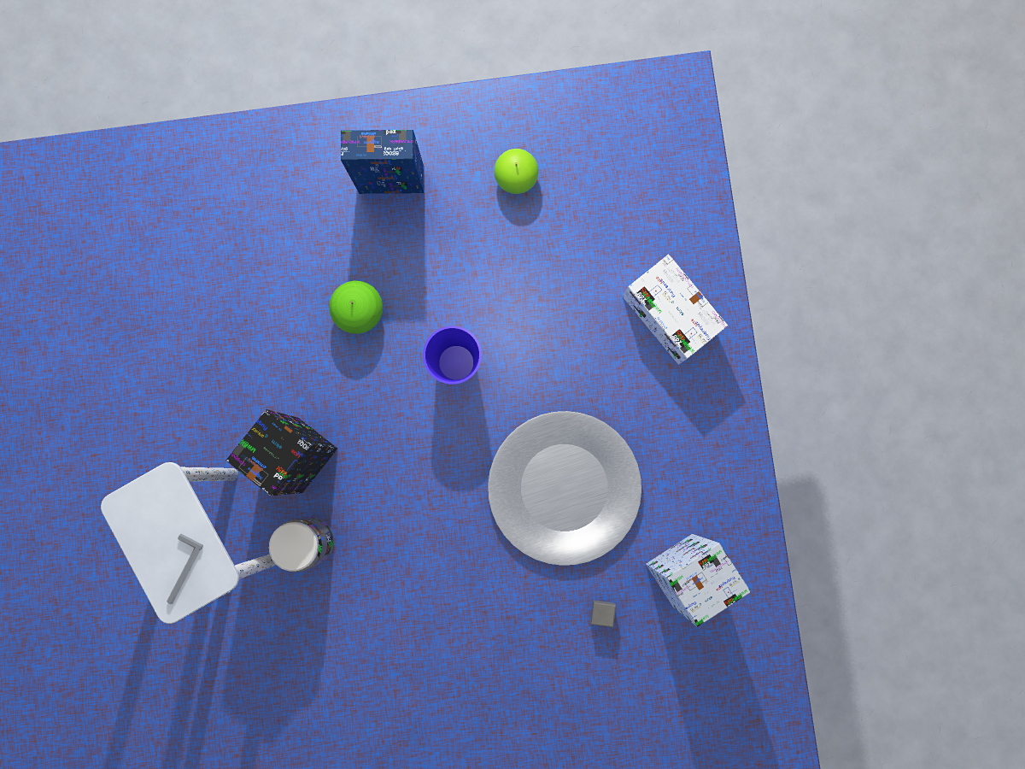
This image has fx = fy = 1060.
whats closer to the camera the cup near column 452, row 355 or the hex key near column 187, row 566
Answer: the hex key
How far into the scene is the jar near column 301, row 543, counting from the camera?
Answer: 4.4 feet
Estimate the distance between the camera and the spot at pixel column 350, row 290.
Answer: 4.7 feet
Is the box near column 281, row 454 in excess of 6.5 feet from the lens?
Answer: no
Which has the larger distance to the camera, the spot at pixel column 150, row 493 or the spot at pixel column 160, row 273?
Answer: the spot at pixel column 160, row 273
If you stretched a string from the jar near column 301, row 543 straight to the hex key near column 187, row 566, how long would it be?
Answer: 0.6 feet
Depth to the spot at pixel column 175, row 588, please.
Answer: 3.9 feet
